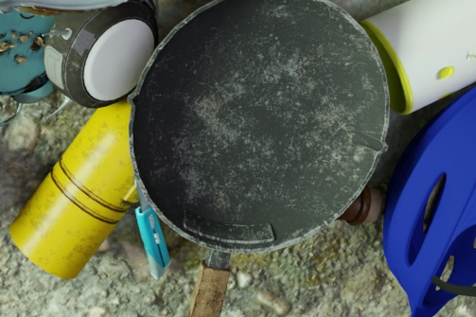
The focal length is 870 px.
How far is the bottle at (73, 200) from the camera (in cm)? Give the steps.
Edges: (129, 105), (18, 249)
Real size parallel to the image plane ≈ 14.7 cm
Size in pixels = √((129 - 18)² + (249 - 105)²) = 182 px
Distance = focal length · real size / size in pixels = 870 · 14.7 / 182 = 70.3 cm
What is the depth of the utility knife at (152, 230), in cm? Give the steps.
Edges: (140, 192), (161, 276)
Real size parallel to the image plane ≈ 7.1 cm
Size in pixels = √((161 - 140)² + (276 - 192)²) = 87 px
Distance = focal length · real size / size in pixels = 870 · 7.1 / 87 = 71.0 cm
